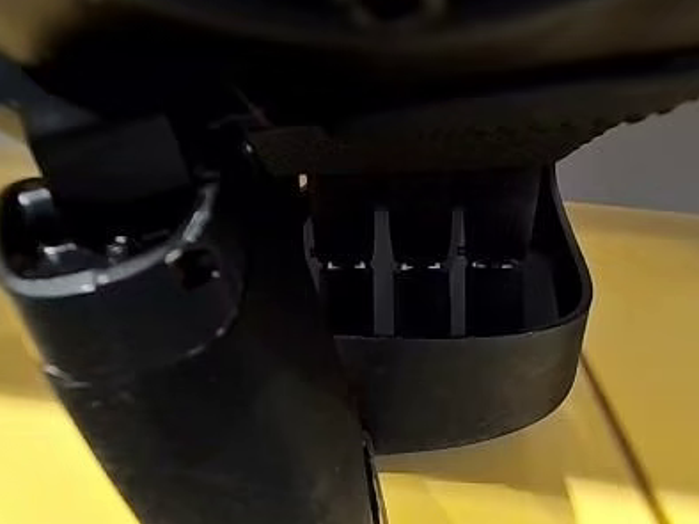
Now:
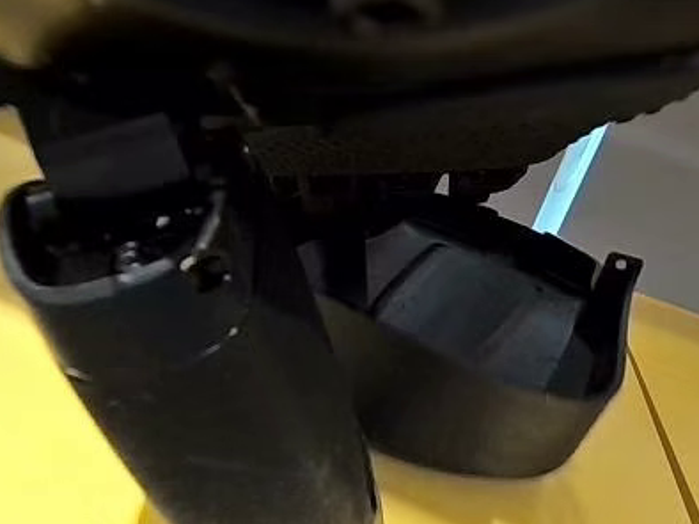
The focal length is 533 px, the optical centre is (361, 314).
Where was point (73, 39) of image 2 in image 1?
on the gripper
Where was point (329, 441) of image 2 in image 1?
on the gripper
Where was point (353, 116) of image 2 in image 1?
on the gripper
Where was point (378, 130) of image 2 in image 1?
on the gripper
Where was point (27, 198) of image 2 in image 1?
on the gripper
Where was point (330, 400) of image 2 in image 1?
on the gripper
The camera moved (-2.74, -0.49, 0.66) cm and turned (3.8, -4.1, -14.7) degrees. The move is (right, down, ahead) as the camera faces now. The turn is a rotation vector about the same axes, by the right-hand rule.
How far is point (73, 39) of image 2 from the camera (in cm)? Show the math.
In image 1: it moves with the camera, so can't triangulate
Depth by eye: about 5.0 cm
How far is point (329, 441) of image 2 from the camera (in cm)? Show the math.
In image 1: it moves with the camera, so can't triangulate
Depth by eye: about 7.1 cm
